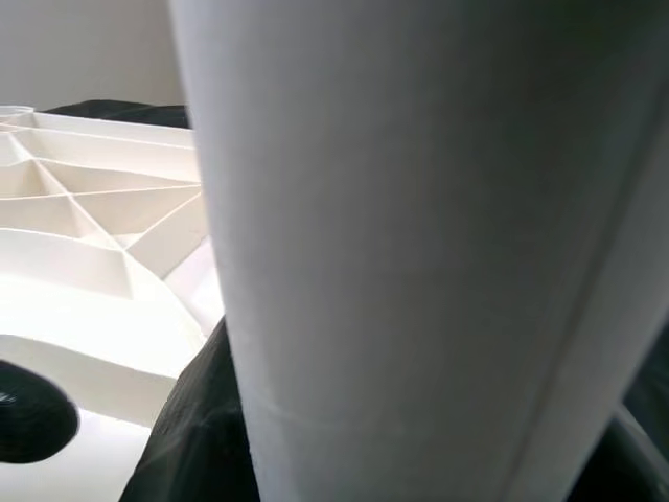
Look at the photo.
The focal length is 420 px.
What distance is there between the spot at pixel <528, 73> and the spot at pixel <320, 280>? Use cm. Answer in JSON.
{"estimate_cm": 3.0}
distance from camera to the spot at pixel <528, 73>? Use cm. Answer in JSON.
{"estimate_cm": 3.9}
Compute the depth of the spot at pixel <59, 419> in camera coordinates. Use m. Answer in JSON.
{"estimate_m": 0.095}
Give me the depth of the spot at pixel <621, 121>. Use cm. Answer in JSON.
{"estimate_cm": 4.2}
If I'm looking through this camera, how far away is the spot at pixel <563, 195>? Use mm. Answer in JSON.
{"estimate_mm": 43}
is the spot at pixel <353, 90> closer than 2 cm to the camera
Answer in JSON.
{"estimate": false}
